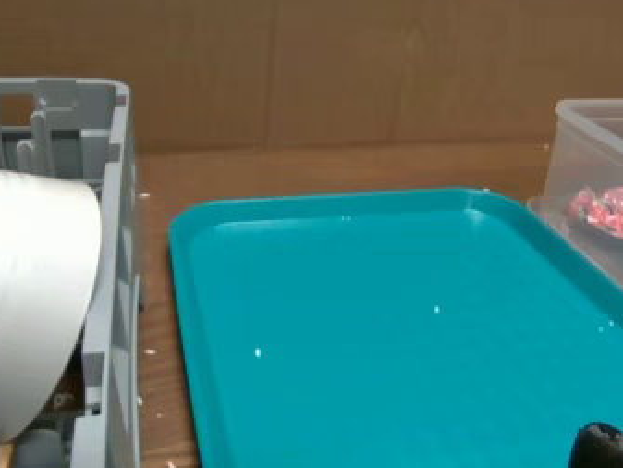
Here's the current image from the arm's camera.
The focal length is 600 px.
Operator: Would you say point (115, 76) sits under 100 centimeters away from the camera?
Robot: Yes.
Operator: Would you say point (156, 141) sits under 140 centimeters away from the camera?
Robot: Yes.
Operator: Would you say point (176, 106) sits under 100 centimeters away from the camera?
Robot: Yes.
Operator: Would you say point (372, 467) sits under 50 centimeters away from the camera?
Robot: Yes.
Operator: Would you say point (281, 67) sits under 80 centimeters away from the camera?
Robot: Yes.
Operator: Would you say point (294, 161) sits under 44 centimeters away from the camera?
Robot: No.
